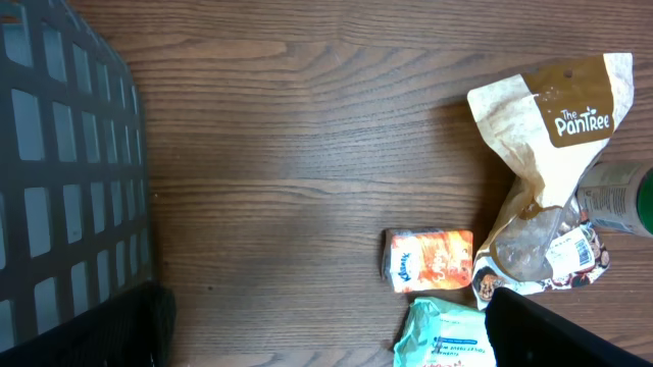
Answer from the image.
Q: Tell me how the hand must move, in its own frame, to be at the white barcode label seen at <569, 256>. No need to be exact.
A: right 22 cm, down 12 cm, forward 17 cm
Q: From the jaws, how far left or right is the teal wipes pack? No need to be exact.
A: right 10 cm
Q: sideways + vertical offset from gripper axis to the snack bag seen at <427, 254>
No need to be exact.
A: right 9 cm, down 11 cm
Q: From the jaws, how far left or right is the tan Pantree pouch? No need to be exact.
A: right 17 cm
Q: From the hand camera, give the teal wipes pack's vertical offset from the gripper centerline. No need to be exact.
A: down 18 cm
